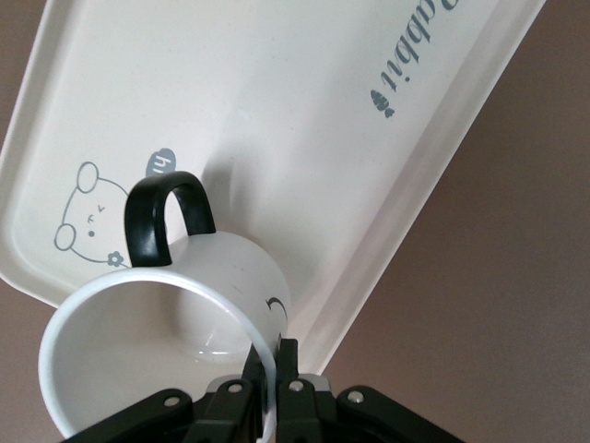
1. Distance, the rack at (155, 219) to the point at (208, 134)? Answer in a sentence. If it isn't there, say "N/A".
N/A
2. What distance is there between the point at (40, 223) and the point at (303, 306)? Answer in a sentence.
The point at (303, 306) lies at a distance from the point at (40, 223) of about 171 millimeters.
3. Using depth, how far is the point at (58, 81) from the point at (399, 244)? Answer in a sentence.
A string stretched from the point at (58, 81) to the point at (399, 244) would measure 218 millimeters.
